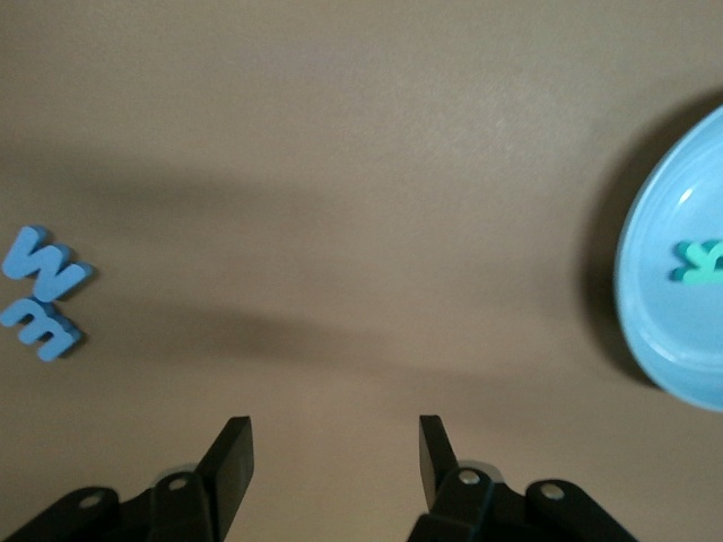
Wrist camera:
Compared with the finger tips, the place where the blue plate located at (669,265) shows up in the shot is higher.
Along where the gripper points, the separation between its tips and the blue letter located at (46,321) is 8.7 centimeters.
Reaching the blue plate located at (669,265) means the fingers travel 19.5 centimeters right, 5.2 centimeters up and 10.1 centimeters forward.
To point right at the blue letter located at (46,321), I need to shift 16.8 centimeters left and 2.2 centimeters up.
